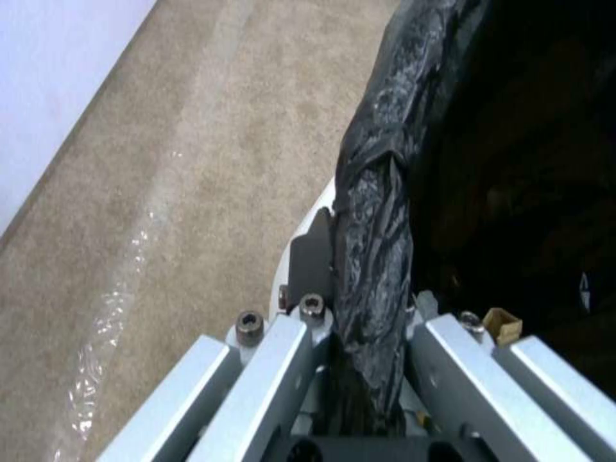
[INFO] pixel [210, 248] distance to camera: 478 mm
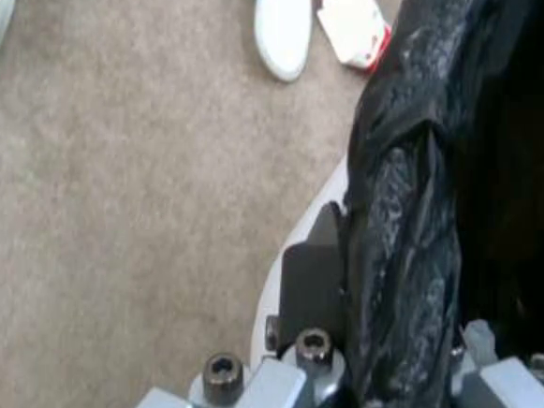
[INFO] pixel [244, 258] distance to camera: 450 mm
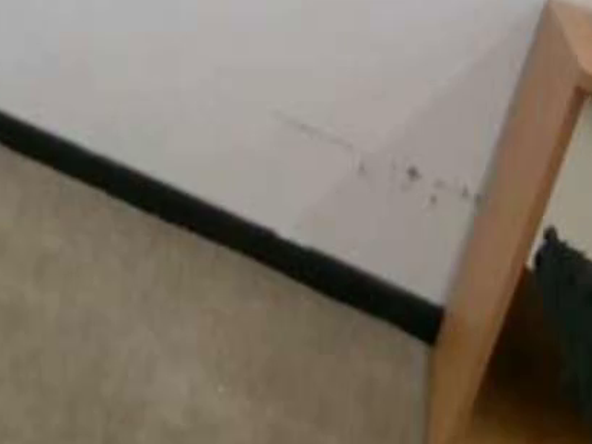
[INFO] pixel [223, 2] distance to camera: 1087 mm
